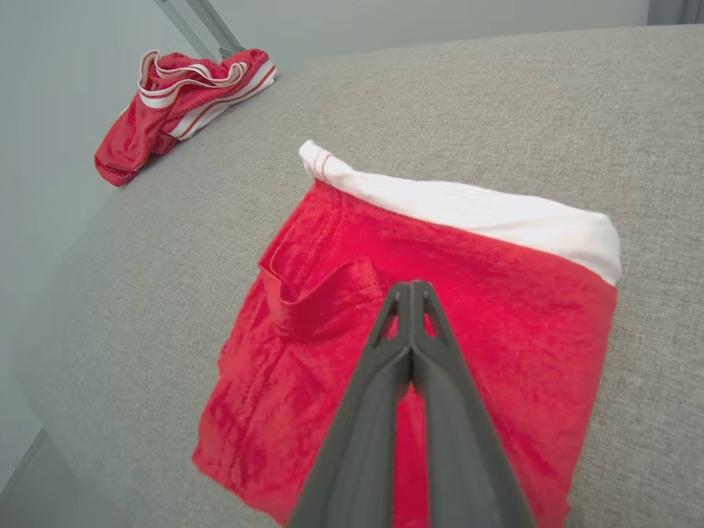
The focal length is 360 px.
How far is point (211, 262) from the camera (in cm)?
29.1
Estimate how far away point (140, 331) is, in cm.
29.2
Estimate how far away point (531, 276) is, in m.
0.133
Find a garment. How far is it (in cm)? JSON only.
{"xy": [190, 86], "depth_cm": 41.5}
